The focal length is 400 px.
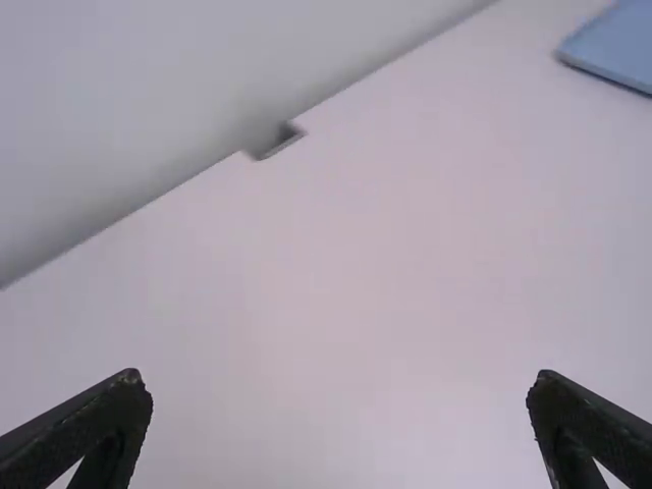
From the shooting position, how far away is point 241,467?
0.779ft

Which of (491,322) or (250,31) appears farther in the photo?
(250,31)

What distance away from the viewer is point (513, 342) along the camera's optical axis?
0.930ft

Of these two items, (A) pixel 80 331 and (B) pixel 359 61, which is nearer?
(A) pixel 80 331

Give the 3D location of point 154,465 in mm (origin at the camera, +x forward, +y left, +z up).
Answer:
(238, 109, -131)

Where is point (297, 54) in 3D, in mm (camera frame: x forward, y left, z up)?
(425, 40, 208)

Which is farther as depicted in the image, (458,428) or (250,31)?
(250,31)

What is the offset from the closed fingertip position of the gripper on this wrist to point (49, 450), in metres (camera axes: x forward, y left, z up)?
(-0.031, 0.047, 0.002)

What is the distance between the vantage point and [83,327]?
29.3 centimetres

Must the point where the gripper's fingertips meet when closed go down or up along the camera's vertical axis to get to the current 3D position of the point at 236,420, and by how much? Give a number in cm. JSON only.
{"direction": "down", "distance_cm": 7.6}

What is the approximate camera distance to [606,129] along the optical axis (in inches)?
16.78

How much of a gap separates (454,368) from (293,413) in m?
0.113

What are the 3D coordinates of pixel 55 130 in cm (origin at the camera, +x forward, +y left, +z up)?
(29.8, 21.2, 8.9)

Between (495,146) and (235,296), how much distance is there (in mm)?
301

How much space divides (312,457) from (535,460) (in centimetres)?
13.5

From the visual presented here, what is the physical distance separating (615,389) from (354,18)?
0.439m

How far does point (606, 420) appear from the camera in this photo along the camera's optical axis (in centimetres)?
6.9

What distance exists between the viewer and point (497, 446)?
24.3 centimetres

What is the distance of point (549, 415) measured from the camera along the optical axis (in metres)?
0.086

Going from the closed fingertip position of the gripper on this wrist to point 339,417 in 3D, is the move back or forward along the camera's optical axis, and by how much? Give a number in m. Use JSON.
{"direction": "forward", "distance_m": 0.159}

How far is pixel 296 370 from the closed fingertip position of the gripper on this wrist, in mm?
186

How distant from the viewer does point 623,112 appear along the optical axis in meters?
0.444

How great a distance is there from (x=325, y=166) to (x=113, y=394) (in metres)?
0.335

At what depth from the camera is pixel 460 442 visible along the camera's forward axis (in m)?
0.245

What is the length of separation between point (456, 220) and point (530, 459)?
0.191 m

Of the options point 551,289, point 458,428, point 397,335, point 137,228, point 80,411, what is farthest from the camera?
point 137,228

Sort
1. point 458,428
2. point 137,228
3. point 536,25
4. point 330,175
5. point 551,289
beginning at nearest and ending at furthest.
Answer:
point 458,428 → point 551,289 → point 137,228 → point 330,175 → point 536,25
